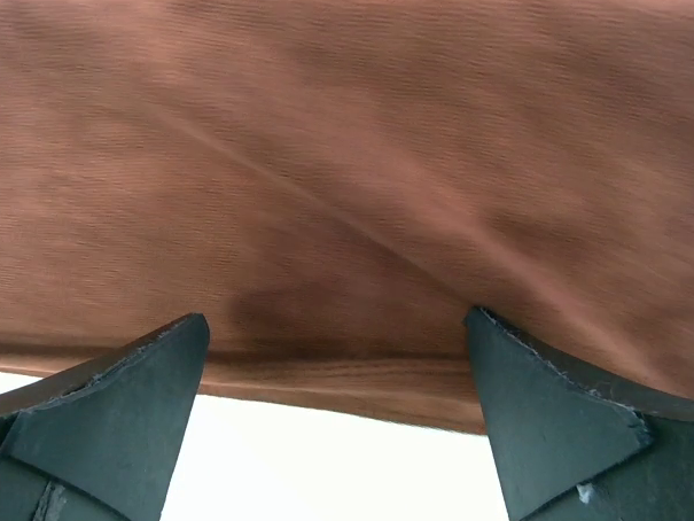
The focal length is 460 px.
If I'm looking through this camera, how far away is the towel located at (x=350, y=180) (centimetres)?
About 13.5 centimetres from the camera.

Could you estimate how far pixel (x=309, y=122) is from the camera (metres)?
I'd estimate 0.135 metres.

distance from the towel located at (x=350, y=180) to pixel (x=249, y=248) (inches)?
Somewhere around 1.6 inches.

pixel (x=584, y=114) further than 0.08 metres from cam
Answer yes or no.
Yes

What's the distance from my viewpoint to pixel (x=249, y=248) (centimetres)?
14.7 centimetres or so.

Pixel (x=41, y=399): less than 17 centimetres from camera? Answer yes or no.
Yes

